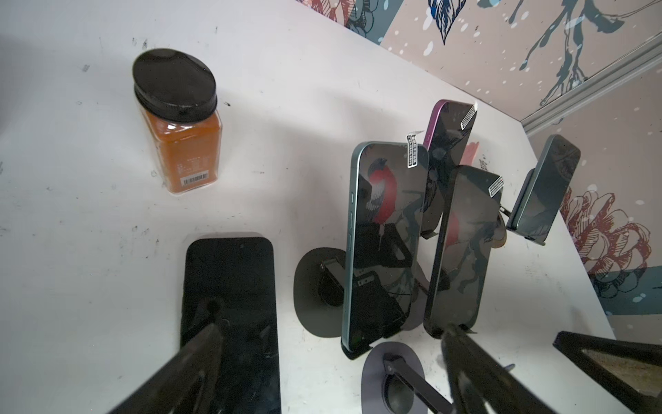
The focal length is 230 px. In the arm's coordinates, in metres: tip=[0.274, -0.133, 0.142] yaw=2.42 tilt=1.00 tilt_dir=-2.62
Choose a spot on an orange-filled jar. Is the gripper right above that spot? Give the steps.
Orange-filled jar: pixel (173, 79)
Spot straight below the gripper: (260, 331)
Offset right in the image ≈ -0.086 m
Offset up in the image ≈ 0.124 m
Image right, in the arm's axes = (cos(yaw), sin(yaw)) = (cos(2.42), sin(2.42)) = (-0.751, 0.661)
Image up, in the arm's axes = (-sin(yaw), cos(yaw)) = (-0.661, -0.751)
Move = offset right · image right + offset up · image up = -0.086 · (-0.751, 0.661) + 0.124 · (-0.661, -0.751) = (-0.017, -0.150) m
Goal = tip + move = (0.274, -0.133) + (-0.017, -0.150) = (0.257, -0.283) m
Length of the move = √((-0.017)² + (-0.150)²) = 0.151 m
Lined up (within 0.02 m)? 0.151 ≥ 0.02, so no
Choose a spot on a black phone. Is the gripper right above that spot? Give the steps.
Black phone: pixel (543, 190)
Spot straight below the gripper: (260, 331)
Offset right in the image ≈ 0.376 m
Offset up in the image ≈ 0.170 m
Image right, in the arm's axes = (cos(yaw), sin(yaw)) = (cos(2.42), sin(2.42)) = (-0.751, 0.661)
Image up, in the arm's axes = (-sin(yaw), cos(yaw)) = (-0.661, -0.751)
Move = offset right · image right + offset up · image up = 0.376 · (-0.751, 0.661) + 0.170 · (-0.661, -0.751) = (-0.395, 0.121) m
Goal = tip + move = (0.274, -0.133) + (-0.395, 0.121) = (-0.121, -0.012) m
Length of the move = √((-0.395)² + 0.121²) = 0.413 m
Lined up (within 0.02 m)? 0.413 ≥ 0.02, so no
